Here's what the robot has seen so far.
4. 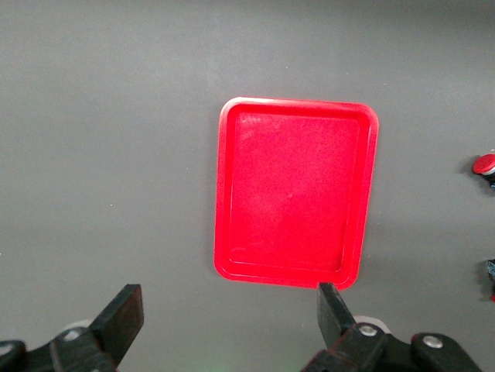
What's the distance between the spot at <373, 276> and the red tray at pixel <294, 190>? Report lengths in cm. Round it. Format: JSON {"result_cm": 22}
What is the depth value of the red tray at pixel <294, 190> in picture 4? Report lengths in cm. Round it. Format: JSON {"result_cm": 55}
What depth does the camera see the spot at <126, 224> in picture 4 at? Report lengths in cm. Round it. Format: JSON {"result_cm": 59}
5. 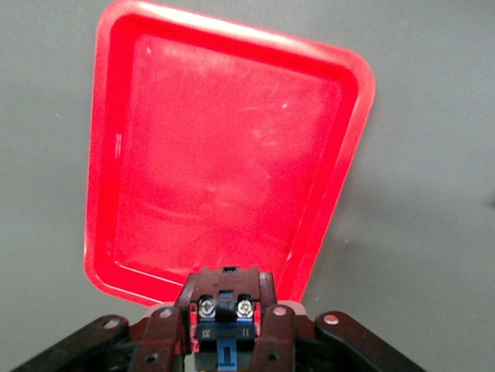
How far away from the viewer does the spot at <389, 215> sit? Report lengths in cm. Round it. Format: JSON {"result_cm": 33}
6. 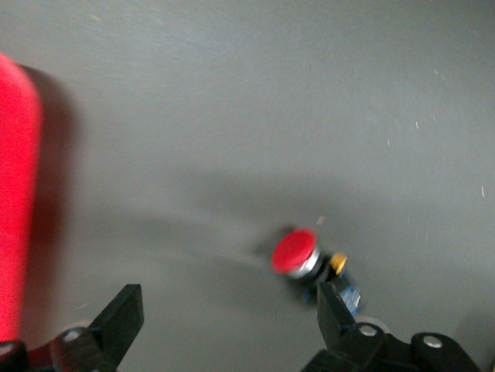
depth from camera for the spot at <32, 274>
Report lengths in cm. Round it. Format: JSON {"result_cm": 24}
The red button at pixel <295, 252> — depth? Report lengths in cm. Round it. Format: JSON {"result_cm": 22}
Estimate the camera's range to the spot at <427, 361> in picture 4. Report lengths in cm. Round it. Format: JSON {"result_cm": 9}
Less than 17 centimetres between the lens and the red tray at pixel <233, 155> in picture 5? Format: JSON {"result": false}
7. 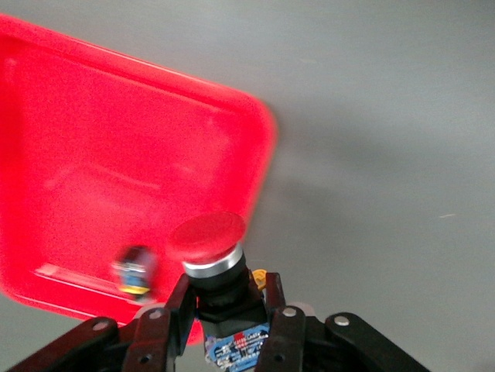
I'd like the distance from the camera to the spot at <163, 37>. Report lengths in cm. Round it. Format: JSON {"result_cm": 26}
